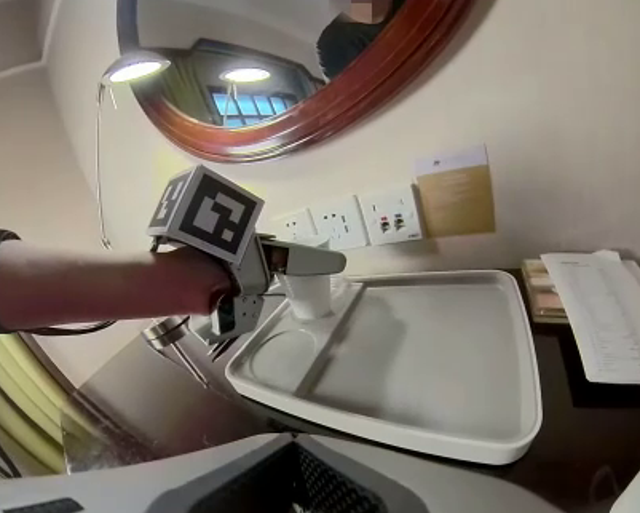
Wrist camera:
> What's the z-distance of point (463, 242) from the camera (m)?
approximately 0.35 m
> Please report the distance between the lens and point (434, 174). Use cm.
approximately 33 cm
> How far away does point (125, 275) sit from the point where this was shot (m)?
approximately 0.16 m
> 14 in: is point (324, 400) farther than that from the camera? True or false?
false
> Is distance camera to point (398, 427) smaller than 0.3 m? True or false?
true
